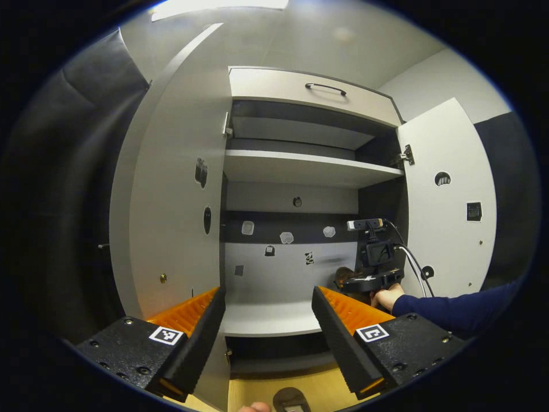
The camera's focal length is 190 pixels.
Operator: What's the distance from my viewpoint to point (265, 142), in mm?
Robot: Maybe 631 millimeters.
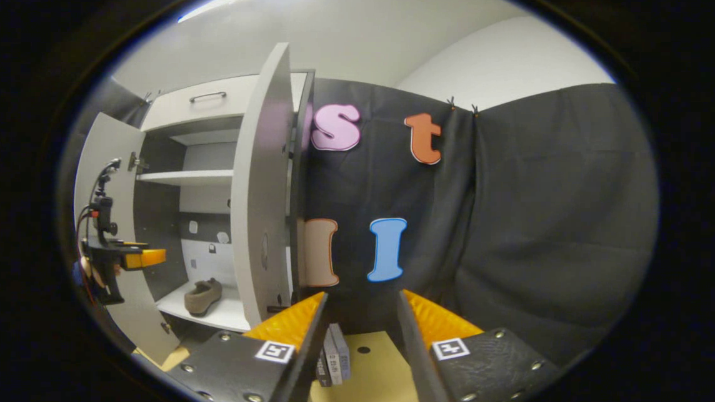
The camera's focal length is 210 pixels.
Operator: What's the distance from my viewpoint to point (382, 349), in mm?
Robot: Maybe 626 millimeters.
